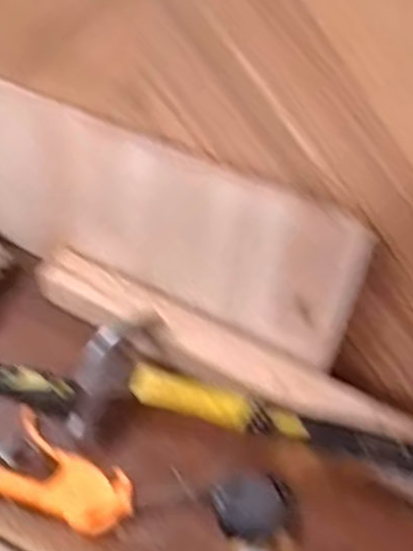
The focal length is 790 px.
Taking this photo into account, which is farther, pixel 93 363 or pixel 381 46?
pixel 93 363

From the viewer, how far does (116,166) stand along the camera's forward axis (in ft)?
2.294

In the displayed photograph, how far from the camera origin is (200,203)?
2.227ft

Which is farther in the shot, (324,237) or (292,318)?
(292,318)

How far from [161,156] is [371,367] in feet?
0.853

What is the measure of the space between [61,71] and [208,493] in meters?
0.375

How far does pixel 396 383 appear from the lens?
2.343 ft

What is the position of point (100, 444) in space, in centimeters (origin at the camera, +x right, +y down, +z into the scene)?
(-9.3, 14.9, 68.5)

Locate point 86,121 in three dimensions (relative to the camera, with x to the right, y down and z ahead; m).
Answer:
(-0.104, -0.131, 0.688)

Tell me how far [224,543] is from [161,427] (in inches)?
4.33

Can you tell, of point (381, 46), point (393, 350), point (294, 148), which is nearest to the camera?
point (381, 46)

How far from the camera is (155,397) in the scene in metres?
0.693

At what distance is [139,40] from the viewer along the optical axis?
0.619m

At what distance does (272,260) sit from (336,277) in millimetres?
57

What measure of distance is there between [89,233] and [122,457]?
0.222m

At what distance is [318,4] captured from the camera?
540 mm

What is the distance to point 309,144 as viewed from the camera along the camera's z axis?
0.605m

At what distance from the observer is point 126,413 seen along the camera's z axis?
27.20 inches

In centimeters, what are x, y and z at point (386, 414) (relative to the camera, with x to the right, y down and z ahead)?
(15.1, 12.0, 69.4)

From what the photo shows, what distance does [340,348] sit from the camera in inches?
28.38

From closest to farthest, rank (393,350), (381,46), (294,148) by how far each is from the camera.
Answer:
(381,46), (294,148), (393,350)

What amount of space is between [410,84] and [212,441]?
0.319 meters
